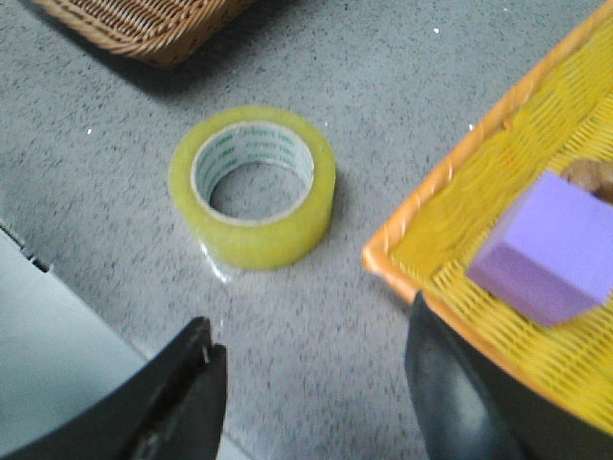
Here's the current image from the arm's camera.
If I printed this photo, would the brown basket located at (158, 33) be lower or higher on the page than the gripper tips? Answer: higher
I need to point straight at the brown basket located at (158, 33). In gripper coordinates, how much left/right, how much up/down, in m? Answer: left 0.110 / up 0.076
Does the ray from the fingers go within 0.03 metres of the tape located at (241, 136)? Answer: no
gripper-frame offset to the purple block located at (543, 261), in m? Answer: right 0.124 / down 0.039 / forward 0.133
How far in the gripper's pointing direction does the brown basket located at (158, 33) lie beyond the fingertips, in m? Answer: 0.269
